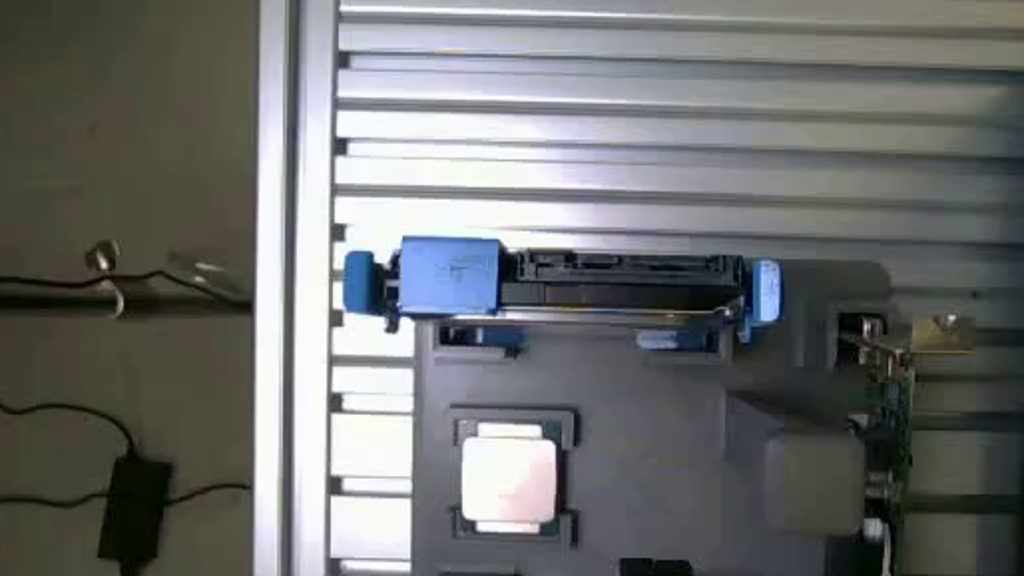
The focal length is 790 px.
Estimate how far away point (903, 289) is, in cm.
36.5
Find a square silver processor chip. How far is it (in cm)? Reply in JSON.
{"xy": [507, 471], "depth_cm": 34.9}
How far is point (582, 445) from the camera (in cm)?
36.1
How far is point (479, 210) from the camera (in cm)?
36.8
